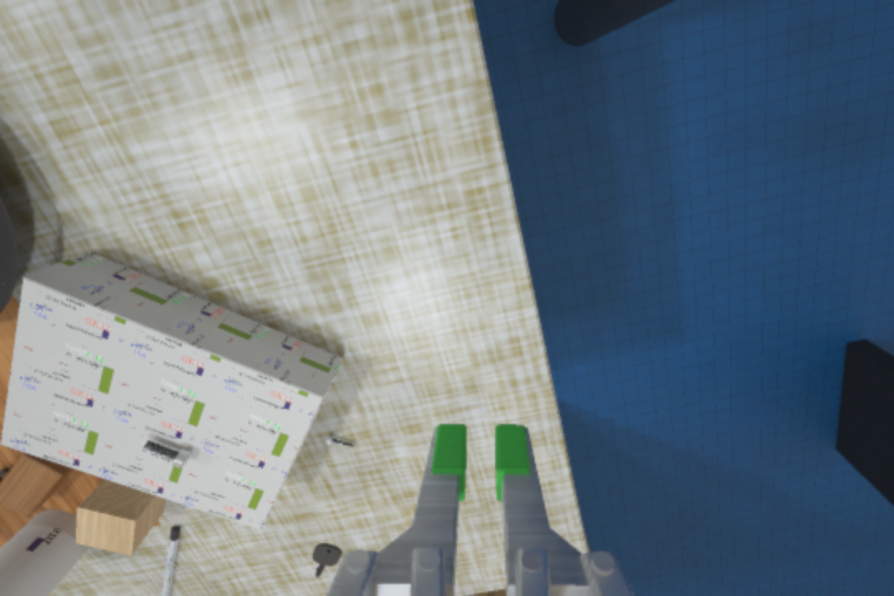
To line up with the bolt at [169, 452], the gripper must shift left.
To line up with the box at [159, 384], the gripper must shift left.
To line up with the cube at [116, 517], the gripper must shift left.
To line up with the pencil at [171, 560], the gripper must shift left.
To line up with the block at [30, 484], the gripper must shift left.
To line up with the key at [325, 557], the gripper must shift left.
